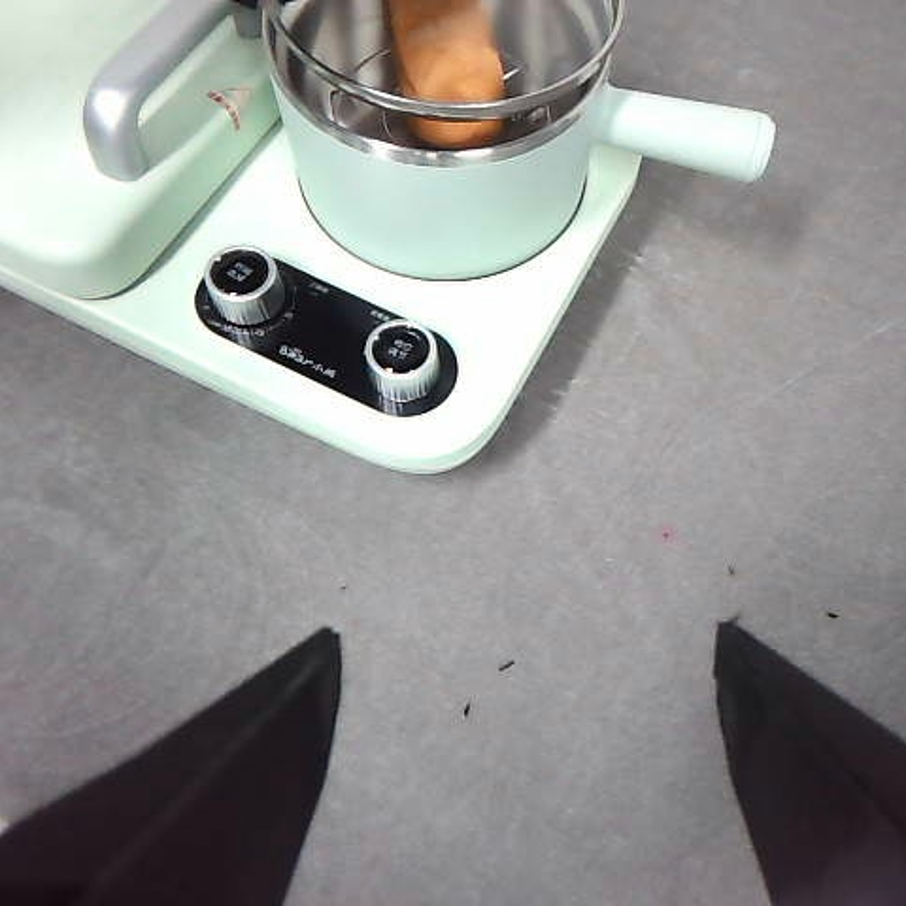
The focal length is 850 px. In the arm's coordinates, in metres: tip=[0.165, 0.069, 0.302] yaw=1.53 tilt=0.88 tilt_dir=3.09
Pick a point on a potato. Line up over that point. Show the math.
Potato: at (446, 68)
Going straight down, the gripper lands at: (513, 836)
Gap right in the image ≈ -0.035 m
Gap up in the image ≈ 0.298 m
Image right, in the arm's axes = (cos(yaw), sin(yaw)) = (cos(1.53), sin(1.53)) = (0.041, 0.999)
Image up, in the arm's axes = (-sin(yaw), cos(yaw)) = (-0.999, 0.041)
Move = gap right · image right + gap up · image up = -0.035 · (0.041, 0.999) + 0.298 · (-0.999, 0.041) = (-0.299, -0.023) m
Goal = tip + move = (0.165, 0.069) + (-0.299, -0.023) = (-0.134, 0.046) m
Length of the move = √((-0.299)² + (-0.023)²) = 0.300 m
Already lined up (within 0.02 m)? 0.300 ≥ 0.02, so no
